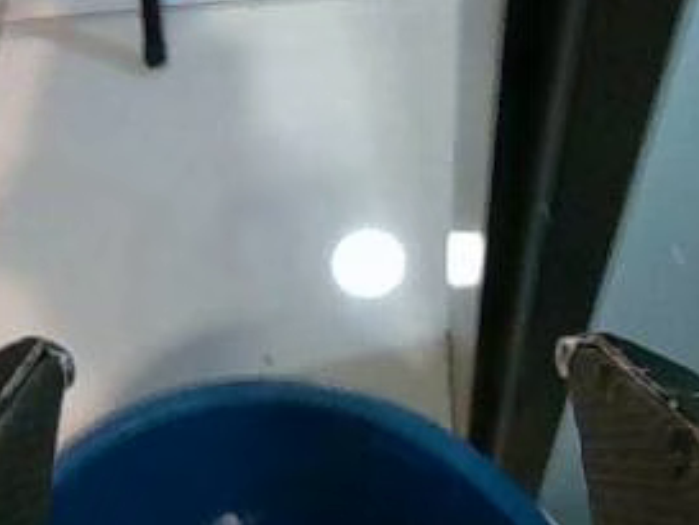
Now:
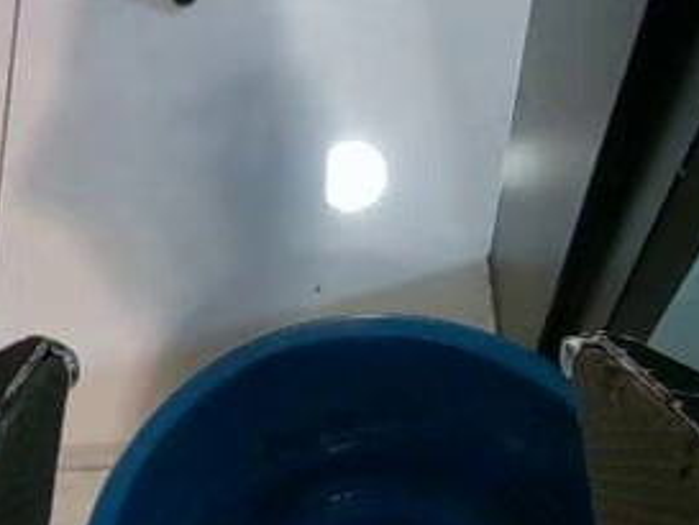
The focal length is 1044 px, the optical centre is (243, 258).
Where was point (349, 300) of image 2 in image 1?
[301, 375]
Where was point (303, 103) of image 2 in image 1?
[268, 170]
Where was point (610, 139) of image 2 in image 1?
[495, 185]
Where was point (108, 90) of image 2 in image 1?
[73, 151]
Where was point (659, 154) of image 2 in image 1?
[534, 199]
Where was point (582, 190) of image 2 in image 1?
[482, 247]
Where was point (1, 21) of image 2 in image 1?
out of view
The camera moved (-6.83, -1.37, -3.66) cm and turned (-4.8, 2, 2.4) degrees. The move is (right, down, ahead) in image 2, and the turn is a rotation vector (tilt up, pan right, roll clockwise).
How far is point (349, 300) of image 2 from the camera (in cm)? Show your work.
Same point in image 1: (301, 375)
Lens distortion: small
Corrected for the turn = (301, 375) rotated by (4.8, -2, -2.4) degrees = (267, 285)
Parallax in x = 267 - 349 = -82 px
Pixels from centre = 267 - 243 = 24 px
Depth = (focal length * move right - pixels from centre * move ahead) / parallax = (1044 * (-6.83) - 24 * (-3.66)) / (-82) = (-7130.52 - (-87.84)) / (-82) = -7042.68 / (-82) = 85.9 cm
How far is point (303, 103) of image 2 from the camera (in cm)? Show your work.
Same point in image 1: (268, 170)
Lens distortion: small
Corrected for the turn = (268, 170) rotated by (4.8, -2, -2.4) degrees = (226, 81)
Parallax in x = 226 - 303 = -77 px
Pixels from centre = 226 - 243 = -17 px
Depth = (focal length * move right - pixels from centre * move ahead) / parallax = (1044 * (-6.83) - (-17) * (-3.66)) / (-77) = (-7130.52 - 62.22) / (-77) = -7192.74 / (-77) = 93.4 cm
